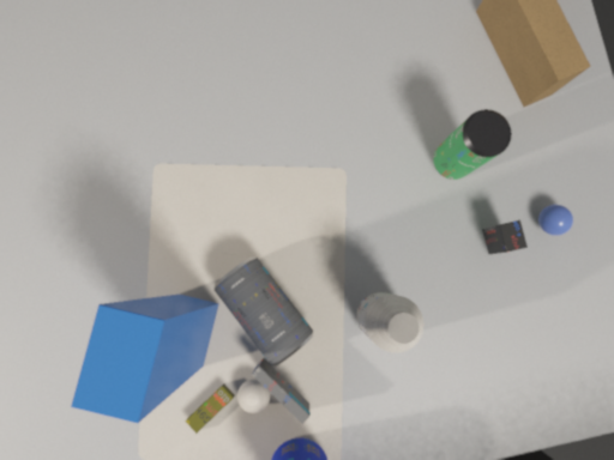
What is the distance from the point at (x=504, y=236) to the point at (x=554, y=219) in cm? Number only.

8.0

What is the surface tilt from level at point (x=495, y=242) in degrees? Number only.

90

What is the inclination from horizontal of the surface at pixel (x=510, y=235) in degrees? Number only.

1

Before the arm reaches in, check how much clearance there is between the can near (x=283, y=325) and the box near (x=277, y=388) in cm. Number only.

0.6

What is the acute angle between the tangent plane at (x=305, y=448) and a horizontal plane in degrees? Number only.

90

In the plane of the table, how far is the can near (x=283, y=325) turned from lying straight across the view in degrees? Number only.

52

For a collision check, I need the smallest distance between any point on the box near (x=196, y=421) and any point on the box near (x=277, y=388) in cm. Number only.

4.4

